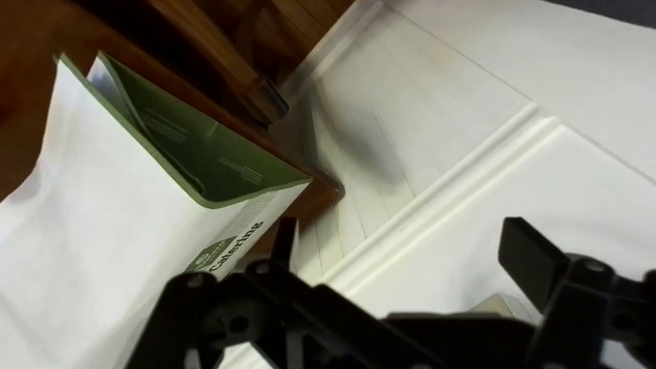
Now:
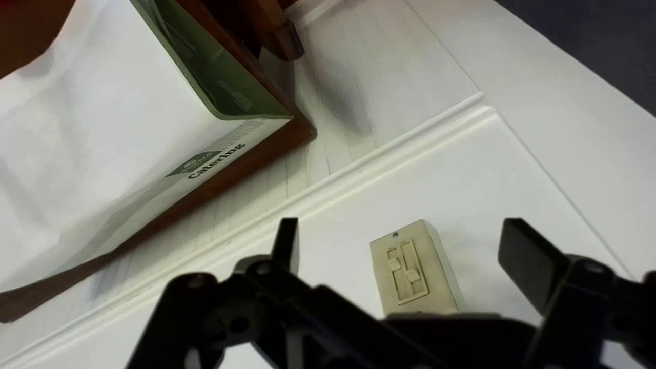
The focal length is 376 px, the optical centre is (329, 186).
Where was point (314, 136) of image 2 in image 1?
[342, 194]
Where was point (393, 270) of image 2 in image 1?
out of view
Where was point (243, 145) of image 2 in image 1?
[261, 224]
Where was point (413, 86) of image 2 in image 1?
[444, 114]
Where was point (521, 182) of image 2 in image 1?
[636, 216]
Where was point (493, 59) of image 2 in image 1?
[539, 59]
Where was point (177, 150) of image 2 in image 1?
[174, 254]
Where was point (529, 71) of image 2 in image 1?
[595, 61]
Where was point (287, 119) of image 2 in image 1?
[304, 183]
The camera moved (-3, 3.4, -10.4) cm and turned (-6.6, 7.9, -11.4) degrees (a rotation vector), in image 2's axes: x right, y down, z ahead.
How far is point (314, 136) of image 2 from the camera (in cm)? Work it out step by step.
Same point in image 1: (342, 194)
Lens distortion: small
With the camera's turn undone = (342, 194) rotated by (6.6, -7.9, 11.4) degrees = (293, 148)
Disparity in x = 293 − 314 = -21 px
Pixels from centre = 293 − 329 = -36 px
Depth = (focal length × move right − pixels from centre × move ahead) ÷ disparity = (376 × (-3) − (-36) × (-10.4)) ÷ (-21) = (-1128 − 374.4) ÷ (-21) = -1502.4 ÷ (-21) = 71.5 cm
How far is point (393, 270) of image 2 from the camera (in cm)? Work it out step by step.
Same point in image 1: out of view, so can't triangulate
Depth ≈ 39.1 cm
